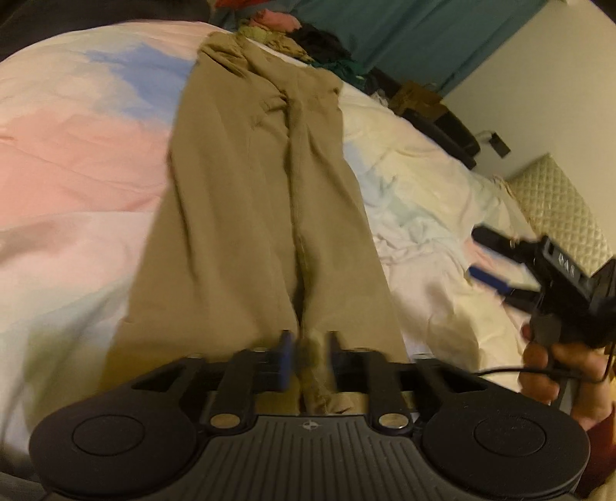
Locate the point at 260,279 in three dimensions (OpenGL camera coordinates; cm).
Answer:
(-3.5, -0.7, -19.6)

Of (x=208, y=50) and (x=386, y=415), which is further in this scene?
(x=208, y=50)

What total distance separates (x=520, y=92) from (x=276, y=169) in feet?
6.557

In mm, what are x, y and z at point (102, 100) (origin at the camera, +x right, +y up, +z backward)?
(-212, 172, -194)

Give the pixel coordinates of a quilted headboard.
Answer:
(562, 215)

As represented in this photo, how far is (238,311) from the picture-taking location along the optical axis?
0.600 ft

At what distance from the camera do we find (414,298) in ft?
1.083

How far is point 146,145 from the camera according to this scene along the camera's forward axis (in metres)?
0.205

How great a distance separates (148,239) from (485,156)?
1.963 meters

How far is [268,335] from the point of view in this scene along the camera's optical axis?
18.3 cm

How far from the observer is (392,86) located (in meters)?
1.568

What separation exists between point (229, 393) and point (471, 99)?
2279 millimetres

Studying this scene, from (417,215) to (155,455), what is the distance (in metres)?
0.509

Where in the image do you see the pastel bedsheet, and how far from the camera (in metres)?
[77,153], 0.158 metres

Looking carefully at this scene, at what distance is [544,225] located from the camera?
3.678ft

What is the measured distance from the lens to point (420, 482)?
41 millimetres

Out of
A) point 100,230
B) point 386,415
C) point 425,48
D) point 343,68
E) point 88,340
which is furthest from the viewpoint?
point 425,48

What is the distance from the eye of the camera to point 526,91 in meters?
1.199

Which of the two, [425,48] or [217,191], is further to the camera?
[425,48]
